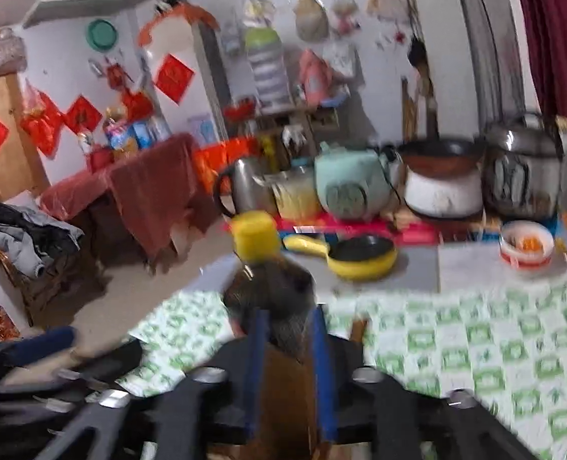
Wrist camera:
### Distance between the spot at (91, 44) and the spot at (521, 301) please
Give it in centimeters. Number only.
332.5

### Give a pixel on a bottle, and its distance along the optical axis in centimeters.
(268, 288), 22.2 cm

